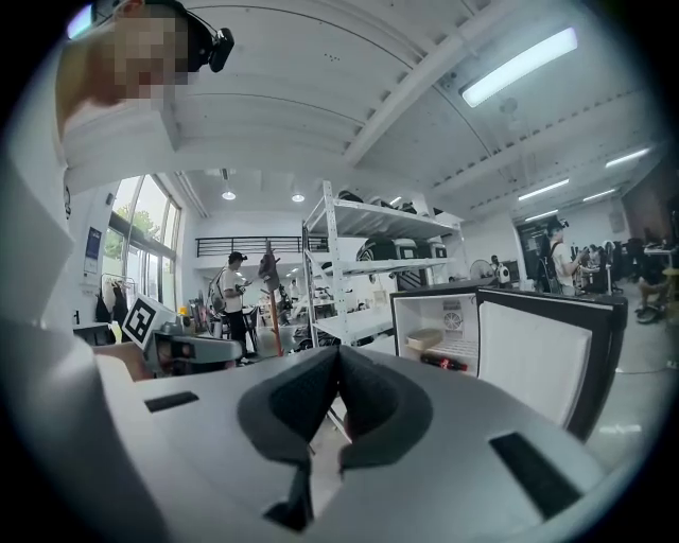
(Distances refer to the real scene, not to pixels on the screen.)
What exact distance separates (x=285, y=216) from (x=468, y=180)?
6257mm

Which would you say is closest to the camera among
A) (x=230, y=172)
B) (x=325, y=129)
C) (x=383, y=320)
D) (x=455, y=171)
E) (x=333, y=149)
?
(x=383, y=320)

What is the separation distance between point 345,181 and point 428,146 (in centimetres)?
122.0

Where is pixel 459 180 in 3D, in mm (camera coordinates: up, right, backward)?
(1525, 2085, -2179)

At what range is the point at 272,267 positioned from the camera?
1.092 meters

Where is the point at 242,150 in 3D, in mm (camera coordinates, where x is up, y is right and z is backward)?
(1217, -989, -1268)

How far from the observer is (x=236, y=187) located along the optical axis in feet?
14.056

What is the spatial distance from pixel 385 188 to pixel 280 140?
1.512 meters

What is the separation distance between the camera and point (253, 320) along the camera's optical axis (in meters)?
2.699

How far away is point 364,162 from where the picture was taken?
1.913 m

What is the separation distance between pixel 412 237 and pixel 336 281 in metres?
1.601

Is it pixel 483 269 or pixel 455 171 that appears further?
pixel 483 269

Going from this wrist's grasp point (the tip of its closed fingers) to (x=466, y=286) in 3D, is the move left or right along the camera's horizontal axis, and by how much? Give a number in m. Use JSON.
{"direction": "right", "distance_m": 0.436}

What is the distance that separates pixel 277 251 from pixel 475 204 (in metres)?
6.875

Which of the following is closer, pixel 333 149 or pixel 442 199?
pixel 333 149

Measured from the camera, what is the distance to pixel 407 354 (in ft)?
2.313

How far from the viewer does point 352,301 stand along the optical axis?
5464 millimetres

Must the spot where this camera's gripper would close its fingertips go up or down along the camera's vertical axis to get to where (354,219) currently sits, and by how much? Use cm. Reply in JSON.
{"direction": "up", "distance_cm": 46.7}

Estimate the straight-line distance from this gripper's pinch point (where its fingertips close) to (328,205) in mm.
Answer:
970

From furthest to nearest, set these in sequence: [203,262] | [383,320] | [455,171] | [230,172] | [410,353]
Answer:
1. [203,262]
2. [230,172]
3. [455,171]
4. [383,320]
5. [410,353]

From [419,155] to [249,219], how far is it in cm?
631.0

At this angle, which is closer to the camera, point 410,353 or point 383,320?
point 410,353

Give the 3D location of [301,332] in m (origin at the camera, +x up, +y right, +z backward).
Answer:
(-1.454, -0.854, -3.467)

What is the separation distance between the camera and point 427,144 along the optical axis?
160.4 centimetres

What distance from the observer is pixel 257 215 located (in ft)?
19.797

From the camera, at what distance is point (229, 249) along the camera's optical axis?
5580mm

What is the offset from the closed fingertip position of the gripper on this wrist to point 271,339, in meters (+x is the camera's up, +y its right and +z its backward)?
(-1.609, -1.585, -3.297)
